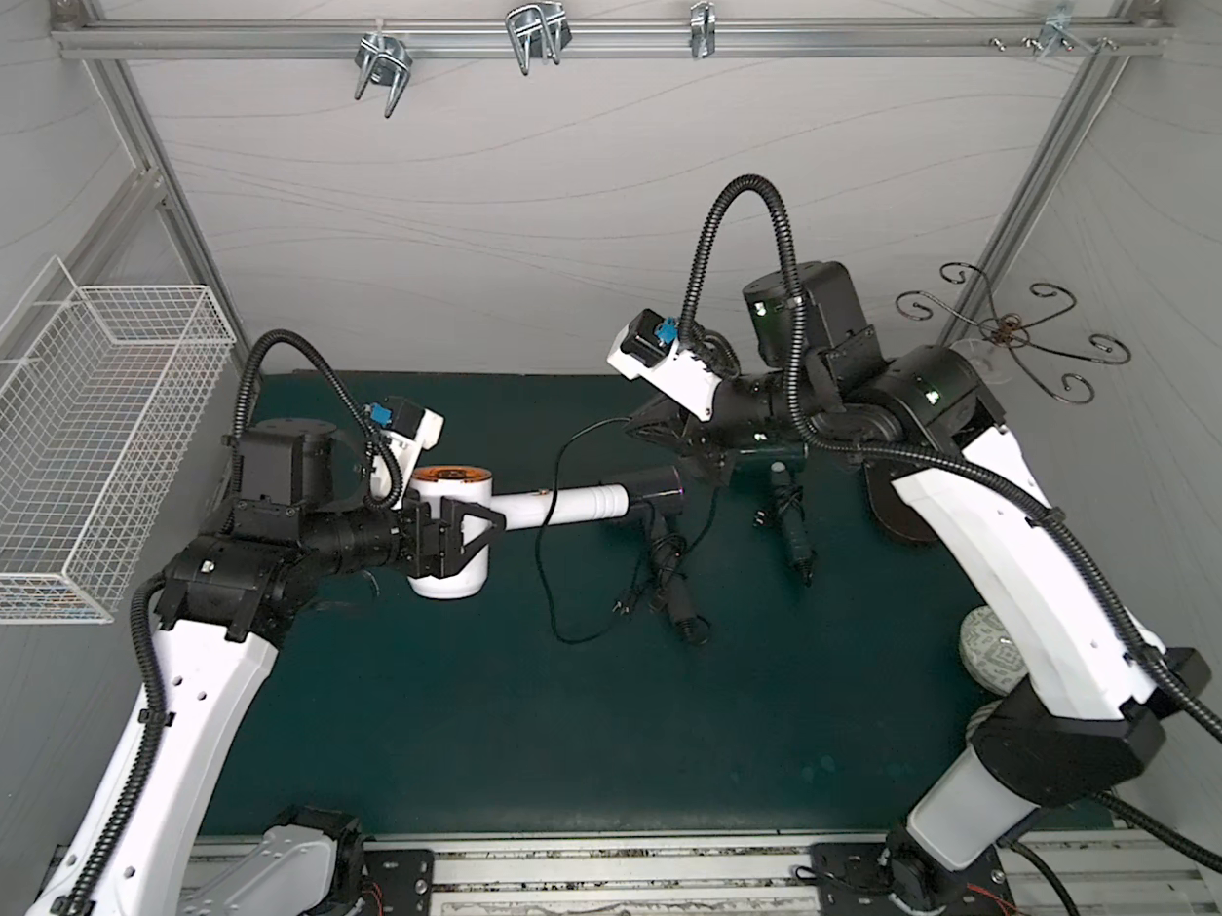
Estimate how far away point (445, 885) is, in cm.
76.1
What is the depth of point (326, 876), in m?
0.632
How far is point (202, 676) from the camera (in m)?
0.436
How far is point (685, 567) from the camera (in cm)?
98.9
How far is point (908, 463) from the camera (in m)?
0.438
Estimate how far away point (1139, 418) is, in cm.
83.1
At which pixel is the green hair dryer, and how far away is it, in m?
(804, 546), 0.992 m
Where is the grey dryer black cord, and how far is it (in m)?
(620, 605), 0.955 m
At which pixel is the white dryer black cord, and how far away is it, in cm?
(460, 719), 85.1 cm
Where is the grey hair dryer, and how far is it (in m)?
(667, 544), 0.978 m
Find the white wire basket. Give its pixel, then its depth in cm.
(38, 486), 70.2 cm
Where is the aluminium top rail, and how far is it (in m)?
(1150, 37), 0.804 m
